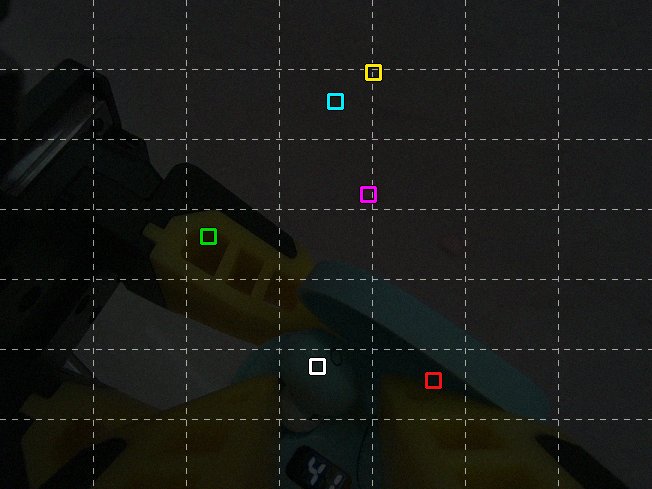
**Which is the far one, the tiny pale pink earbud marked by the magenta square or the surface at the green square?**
That's the tiny pale pink earbud marked by the magenta square.

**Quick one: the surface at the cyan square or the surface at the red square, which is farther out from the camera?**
The surface at the cyan square is further away.

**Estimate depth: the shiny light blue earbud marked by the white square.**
It's 9.0 centimetres away.

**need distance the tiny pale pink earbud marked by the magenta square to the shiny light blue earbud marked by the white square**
Approximately 28.7 centimetres.

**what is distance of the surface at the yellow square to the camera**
Roughly 39.3 centimetres.

